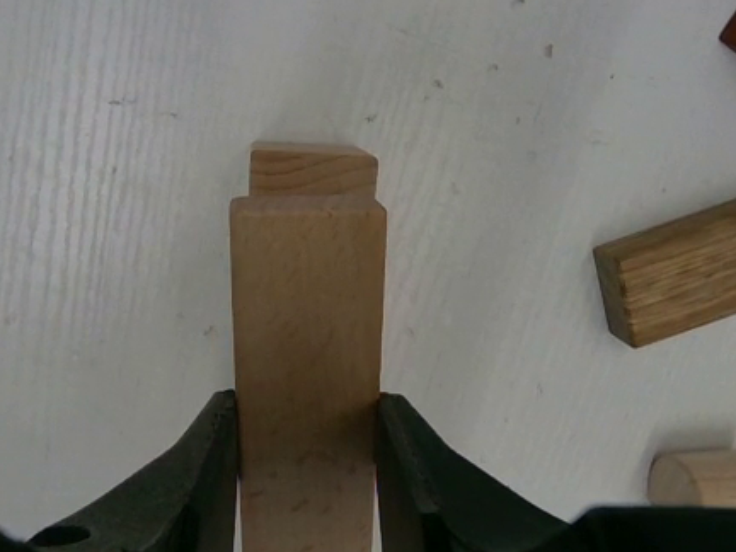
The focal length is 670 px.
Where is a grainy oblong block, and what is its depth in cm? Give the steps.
Location: (721, 261)
Opposite edges: (695, 214), (729, 314)
Size in the image = √((729 - 695)² + (314 - 214)²) = 106 px
Real size ≈ 3.1 cm
Depth = focal length × real size / size in the image = 670 × 3.1 / 106 = 19.6 cm
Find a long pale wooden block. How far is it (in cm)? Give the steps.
Location: (309, 256)
Opposite edges: (237, 392), (379, 392)
Size in the image = 379 - 237 = 142 px
Real size ≈ 2.9 cm
Depth = focal length × real size / size in the image = 670 × 2.9 / 142 = 13.7 cm
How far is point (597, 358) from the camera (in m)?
0.211
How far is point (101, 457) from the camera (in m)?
0.205
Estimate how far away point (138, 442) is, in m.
0.205
